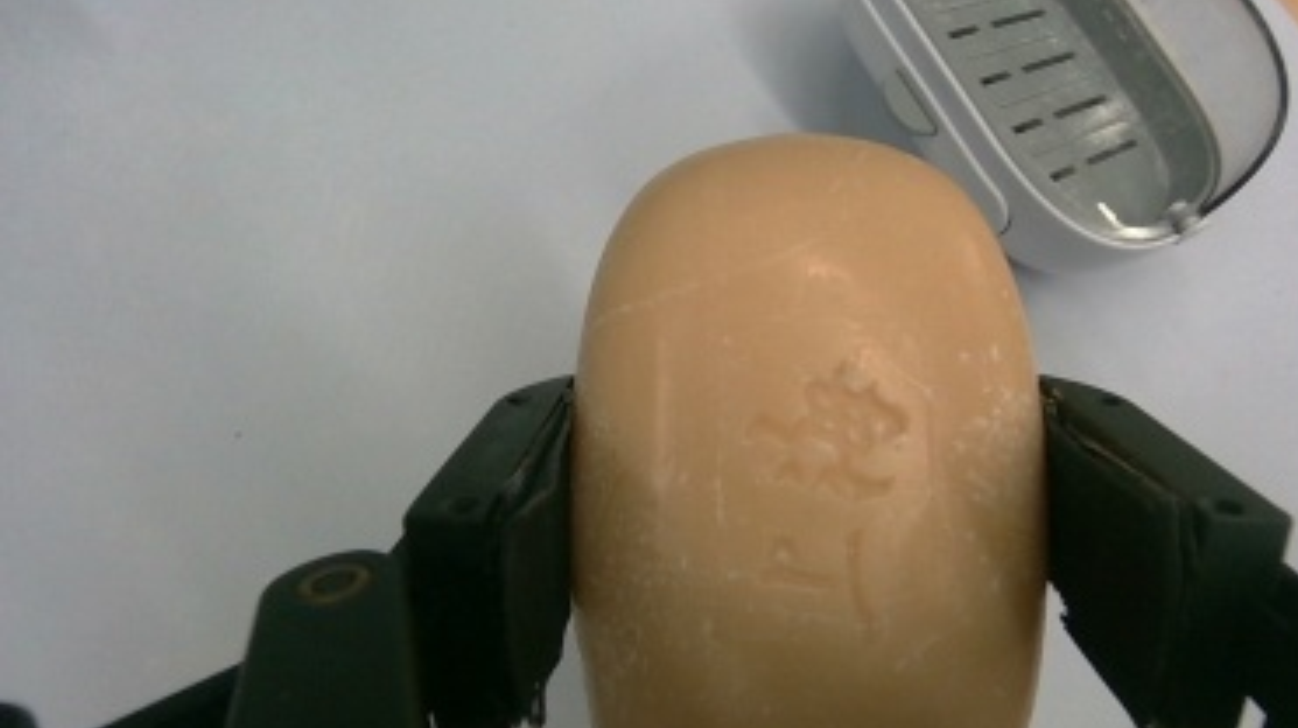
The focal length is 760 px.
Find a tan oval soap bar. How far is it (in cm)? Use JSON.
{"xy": [809, 467], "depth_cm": 7.6}
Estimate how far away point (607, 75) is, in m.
0.23
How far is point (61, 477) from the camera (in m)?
0.19
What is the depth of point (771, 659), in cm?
7.4
